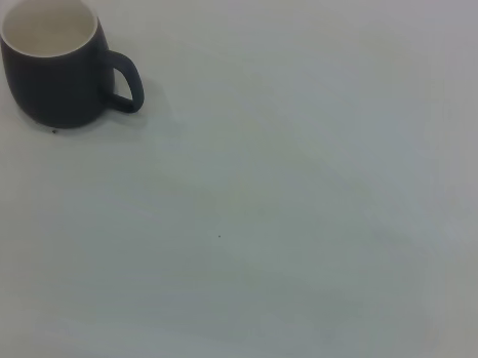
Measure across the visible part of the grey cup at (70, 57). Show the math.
Physical size ≈ 9.0 cm
Endpoints: (6, 75), (108, 48)
Apparent size = √((108 - 6)² + (75 - 48)²) = 106 px
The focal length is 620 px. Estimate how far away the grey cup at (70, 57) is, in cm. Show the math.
Depth = focal length × physical size / apparent size = 620 × 9.0 / 106 = 52.6 cm
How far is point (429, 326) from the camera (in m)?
0.495
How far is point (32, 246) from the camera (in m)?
0.516
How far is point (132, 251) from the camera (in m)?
0.517
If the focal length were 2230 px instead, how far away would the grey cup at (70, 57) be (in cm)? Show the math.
Depth = focal length × physical size / apparent size = 2230 × 9.0 / 106 = 189.3 cm
